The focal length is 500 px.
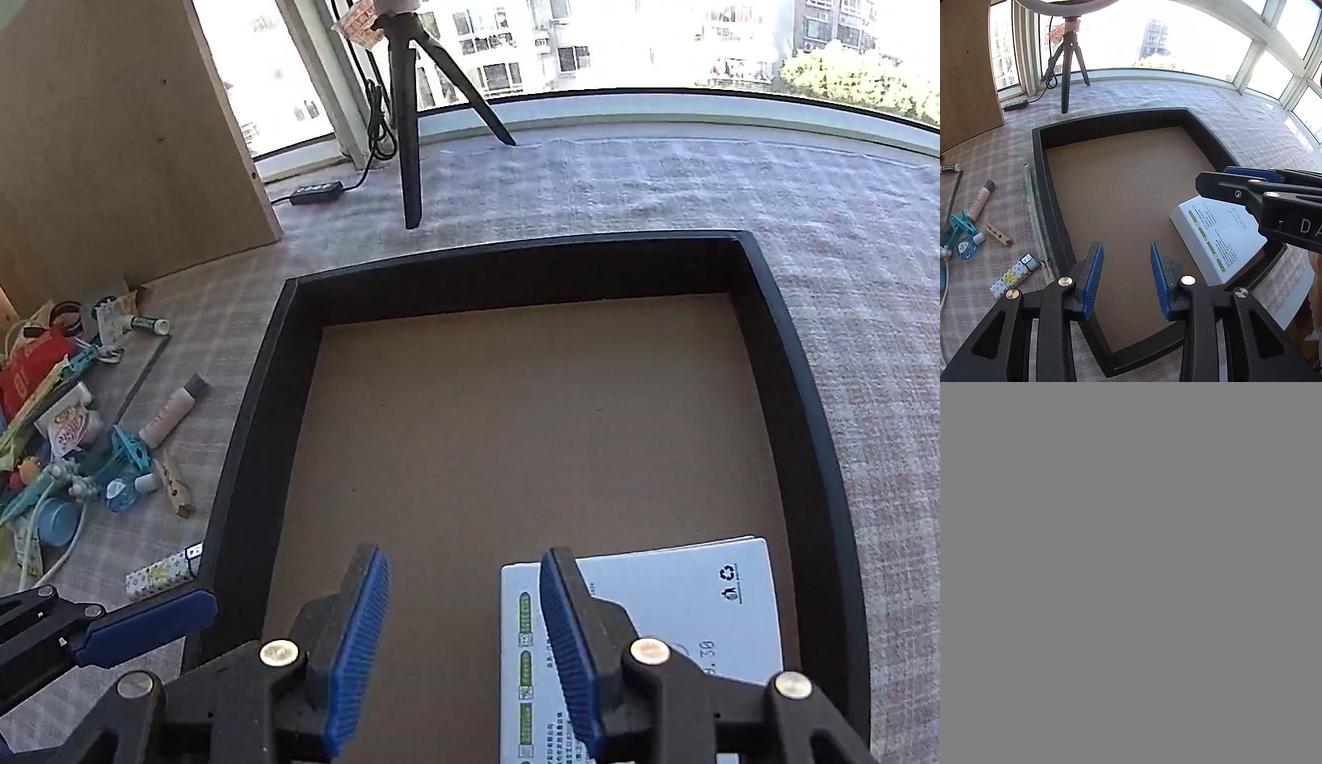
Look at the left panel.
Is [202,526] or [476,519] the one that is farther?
[202,526]

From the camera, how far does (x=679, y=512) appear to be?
0.232 metres

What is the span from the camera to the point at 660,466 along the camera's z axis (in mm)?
249

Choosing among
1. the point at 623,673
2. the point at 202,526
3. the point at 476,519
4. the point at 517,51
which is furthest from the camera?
the point at 517,51

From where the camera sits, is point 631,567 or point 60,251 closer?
point 631,567

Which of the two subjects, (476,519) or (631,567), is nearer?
(631,567)

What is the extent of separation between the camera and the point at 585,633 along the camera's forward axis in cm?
8.0

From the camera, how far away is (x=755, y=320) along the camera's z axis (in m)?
0.259

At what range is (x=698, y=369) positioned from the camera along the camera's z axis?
0.277m

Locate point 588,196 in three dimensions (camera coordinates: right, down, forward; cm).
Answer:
(9.9, -15.6, 39.2)

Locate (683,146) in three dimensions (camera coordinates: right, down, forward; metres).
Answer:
(0.206, -0.233, 0.416)

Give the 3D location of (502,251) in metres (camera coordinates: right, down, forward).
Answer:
(0.020, -0.082, 0.304)

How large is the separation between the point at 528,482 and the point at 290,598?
0.150 meters

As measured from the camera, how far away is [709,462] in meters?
0.244

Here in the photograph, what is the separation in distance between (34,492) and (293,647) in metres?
0.426

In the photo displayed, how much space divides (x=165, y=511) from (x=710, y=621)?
1.148 ft

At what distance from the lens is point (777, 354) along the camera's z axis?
230mm

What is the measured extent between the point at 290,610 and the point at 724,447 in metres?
0.257

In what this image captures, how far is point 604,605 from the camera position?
0.091 m

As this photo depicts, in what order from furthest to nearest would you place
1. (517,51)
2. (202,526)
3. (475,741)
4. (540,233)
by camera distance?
(517,51) > (540,233) > (202,526) > (475,741)

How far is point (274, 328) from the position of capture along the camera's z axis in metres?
0.311

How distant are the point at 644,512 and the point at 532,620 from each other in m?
0.087

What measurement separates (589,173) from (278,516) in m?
0.373
